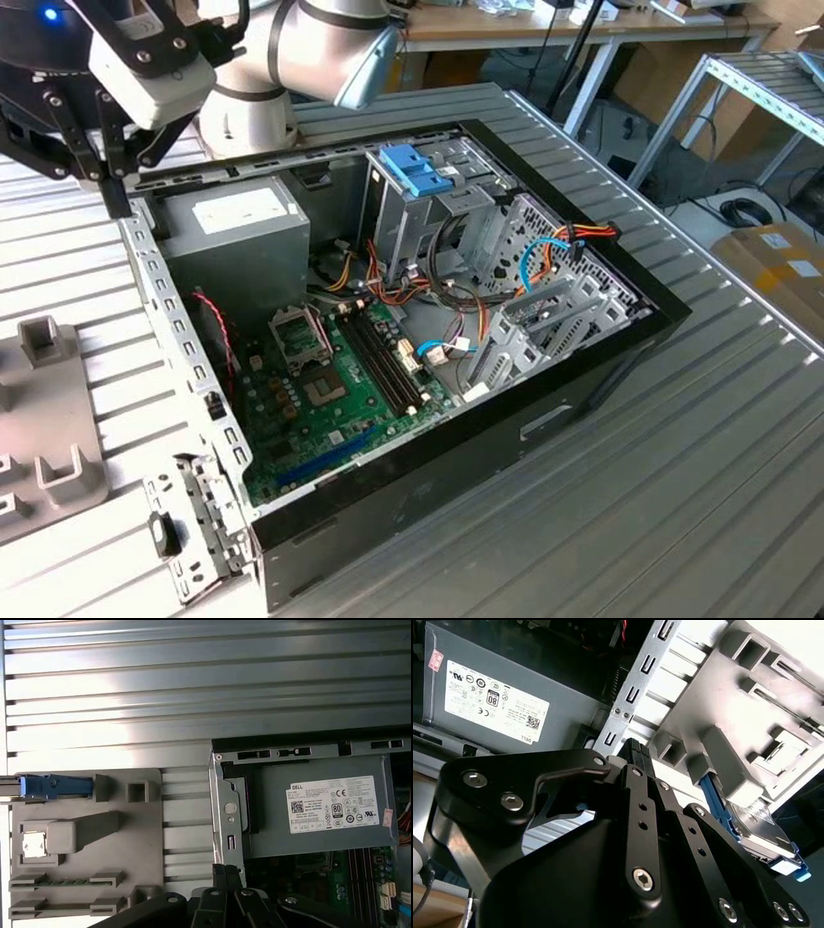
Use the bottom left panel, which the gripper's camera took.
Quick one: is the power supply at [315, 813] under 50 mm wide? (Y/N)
N
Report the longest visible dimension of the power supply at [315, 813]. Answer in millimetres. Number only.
120
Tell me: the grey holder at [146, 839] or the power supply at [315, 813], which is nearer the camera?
power supply
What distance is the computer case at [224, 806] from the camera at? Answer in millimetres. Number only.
202
